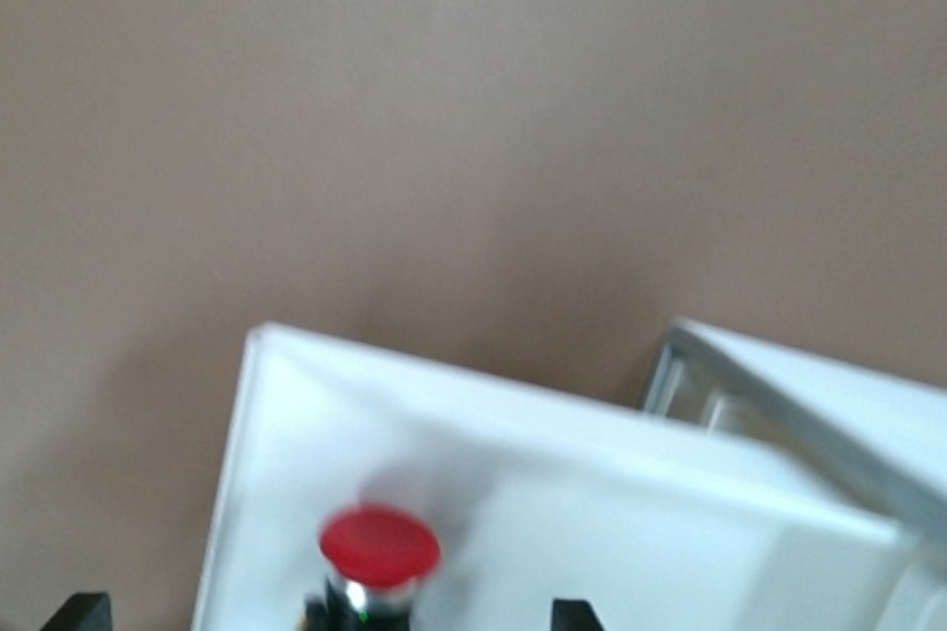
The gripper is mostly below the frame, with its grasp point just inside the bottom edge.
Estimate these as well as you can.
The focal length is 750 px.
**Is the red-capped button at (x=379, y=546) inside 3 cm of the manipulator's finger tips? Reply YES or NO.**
NO

